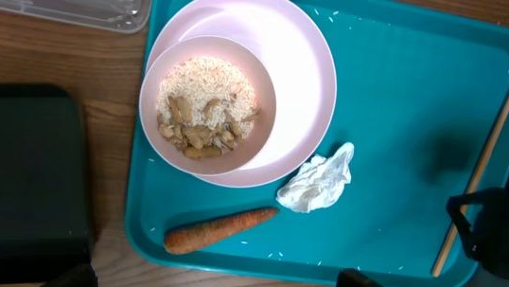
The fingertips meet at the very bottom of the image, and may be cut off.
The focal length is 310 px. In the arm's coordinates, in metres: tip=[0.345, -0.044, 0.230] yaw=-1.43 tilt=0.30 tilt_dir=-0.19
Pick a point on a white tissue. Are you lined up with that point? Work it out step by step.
White tissue: pixel (312, 190)
Spot straight below the gripper: (196, 172)
Error right in the picture ≈ 0.121 m
Error up in the picture ≈ -0.025 m
Picture right, in the arm's axes = (cos(yaw), sin(yaw)) = (cos(-1.43), sin(-1.43)) = (0.140, -0.990)
Picture up, in the arm's axes = (-sin(yaw), cos(yaw)) = (0.990, 0.140)
Move = error right * picture right + error up * picture up = 0.121 * (0.140, -0.990) + (-0.025) * (0.990, 0.140) = (-0.008, -0.123) m
New position = tip + move = (0.345, -0.044) + (-0.008, -0.123) = (0.337, -0.167) m
Length of the move = sqrt((-0.008)^2 + (-0.123)^2) = 0.123 m
Lined up (within 0.02 m)? 0.123 >= 0.02, so no
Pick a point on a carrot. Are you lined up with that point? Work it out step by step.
Carrot: pixel (185, 240)
Spot straight below the gripper: (196, 172)
Error right in the picture ≈ -0.011 m
Error up in the picture ≈ -0.076 m
Picture right, in the arm's axes = (cos(yaw), sin(yaw)) = (cos(-1.43), sin(-1.43)) = (0.140, -0.990)
Picture up, in the arm's axes = (-sin(yaw), cos(yaw)) = (0.990, 0.140)
Move = error right * picture right + error up * picture up = -0.011 * (0.140, -0.990) + (-0.076) * (0.990, 0.140) = (-0.077, 0.000) m
New position = tip + move = (0.345, -0.044) + (-0.077, 0.000) = (0.268, -0.044) m
Length of the move = sqrt((-0.077)^2 + 0.000^2) = 0.077 m
Lined up (within 0.02 m)? 0.077 >= 0.02, so no
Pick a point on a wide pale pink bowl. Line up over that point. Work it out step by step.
Wide pale pink bowl: pixel (213, 46)
Spot straight below the gripper: (196, 172)
Error right in the picture ≈ 0.016 m
Error up in the picture ≈ 0.111 m
Picture right, in the arm's axes = (cos(yaw), sin(yaw)) = (cos(-1.43), sin(-1.43)) = (0.140, -0.990)
Picture up, in the arm's axes = (-sin(yaw), cos(yaw)) = (0.990, 0.140)
Move = error right * picture right + error up * picture up = 0.016 * (0.140, -0.990) + 0.111 * (0.990, 0.140) = (0.112, 0.000) m
New position = tip + move = (0.345, -0.044) + (0.112, 0.000) = (0.457, -0.044) m
Length of the move = sqrt(0.112^2 + 0.000^2) = 0.112 m
Lined up already (within 0.02 m)? 0.112 >= 0.02, so no
